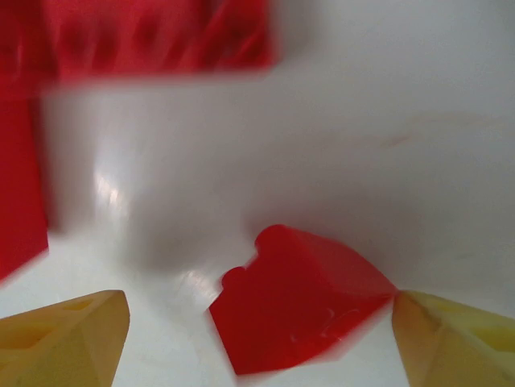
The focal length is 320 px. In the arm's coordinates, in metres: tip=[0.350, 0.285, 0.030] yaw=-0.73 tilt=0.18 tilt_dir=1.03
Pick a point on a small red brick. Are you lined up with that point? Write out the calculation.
Small red brick: at (299, 300)
Spot straight below the gripper: (260, 306)
Offset right in the image ≈ 0.010 m
Offset up in the image ≈ 0.014 m
Image right, in the arm's axes = (cos(yaw), sin(yaw)) = (cos(-0.73), sin(-0.73)) = (0.745, -0.667)
Image up, in the arm's axes = (-sin(yaw), cos(yaw)) = (0.667, 0.745)
Move = offset right × image right + offset up × image up = 0.010 × (0.745, -0.667) + 0.014 × (0.667, 0.745) = (0.017, 0.004) m
New position = tip + move = (0.350, 0.285) + (0.017, 0.004) = (0.367, 0.289) m
Distance to move = √(0.017² + 0.004²) = 0.017 m
Lined up (within 0.02 m)? 0.017 < 0.02, so yes
